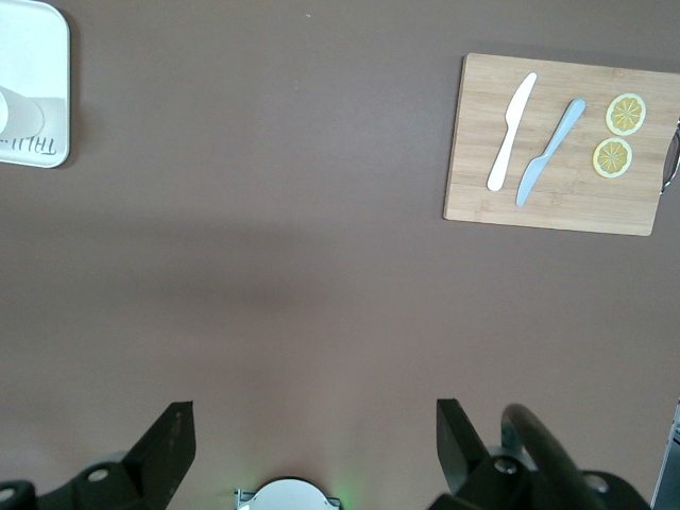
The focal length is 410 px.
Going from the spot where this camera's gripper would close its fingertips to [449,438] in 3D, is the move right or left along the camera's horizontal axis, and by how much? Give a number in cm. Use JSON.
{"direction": "right", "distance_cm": 4.4}

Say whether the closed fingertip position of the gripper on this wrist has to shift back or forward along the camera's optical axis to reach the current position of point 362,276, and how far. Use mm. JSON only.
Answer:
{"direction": "forward", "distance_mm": 491}

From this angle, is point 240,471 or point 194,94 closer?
point 194,94

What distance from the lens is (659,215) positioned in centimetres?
64.6

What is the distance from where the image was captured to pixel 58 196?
2.022 ft

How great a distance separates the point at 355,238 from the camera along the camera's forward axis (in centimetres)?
64.2

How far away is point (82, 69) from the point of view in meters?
0.581

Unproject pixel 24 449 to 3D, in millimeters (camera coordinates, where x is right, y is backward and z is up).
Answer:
(-546, -702, -333)

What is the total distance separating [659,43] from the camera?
1.951ft

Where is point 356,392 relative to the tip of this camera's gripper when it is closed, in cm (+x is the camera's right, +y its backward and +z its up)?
(3.5, -53.2, -17.1)

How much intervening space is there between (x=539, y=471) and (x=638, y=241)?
2.298 feet

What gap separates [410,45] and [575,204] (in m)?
0.346

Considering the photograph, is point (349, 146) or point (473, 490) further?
point (349, 146)

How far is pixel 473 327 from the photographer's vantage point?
0.677 m

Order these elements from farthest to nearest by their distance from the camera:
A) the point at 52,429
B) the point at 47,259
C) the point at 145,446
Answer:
the point at 52,429 > the point at 47,259 > the point at 145,446

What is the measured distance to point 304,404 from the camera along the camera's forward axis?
2.289 feet

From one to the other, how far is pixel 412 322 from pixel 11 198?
64.8 cm

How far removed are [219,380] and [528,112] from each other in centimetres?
64.1

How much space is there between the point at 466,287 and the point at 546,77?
33.1 centimetres

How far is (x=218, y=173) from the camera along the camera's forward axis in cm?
61.6

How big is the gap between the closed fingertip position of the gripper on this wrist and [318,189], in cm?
48.9

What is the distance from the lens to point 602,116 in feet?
1.980

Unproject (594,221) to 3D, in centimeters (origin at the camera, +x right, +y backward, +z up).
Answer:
(39.4, -63.7, 5.5)

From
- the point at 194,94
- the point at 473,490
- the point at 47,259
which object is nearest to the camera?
the point at 473,490

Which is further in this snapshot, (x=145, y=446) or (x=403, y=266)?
(x=403, y=266)

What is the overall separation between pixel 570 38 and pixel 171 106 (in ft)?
1.927

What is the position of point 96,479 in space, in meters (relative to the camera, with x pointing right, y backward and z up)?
(-0.061, -0.101, -0.056)
